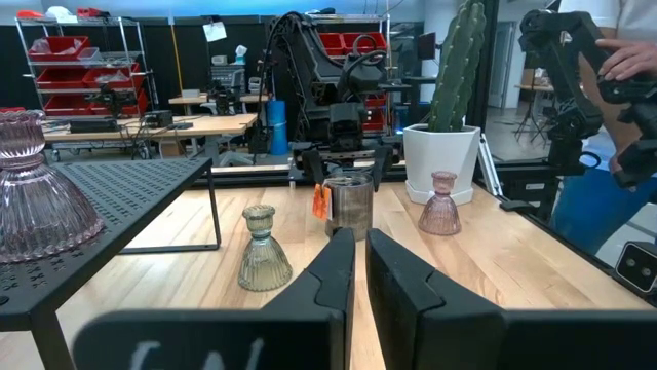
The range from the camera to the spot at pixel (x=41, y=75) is 382.8 cm.
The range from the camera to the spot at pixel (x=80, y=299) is 39.3 cm.
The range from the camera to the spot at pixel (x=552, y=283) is 40.0 cm.
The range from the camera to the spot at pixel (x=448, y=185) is 51.5 cm.
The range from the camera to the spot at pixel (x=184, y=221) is 60.1 cm.
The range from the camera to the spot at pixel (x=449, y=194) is 52.6 cm.
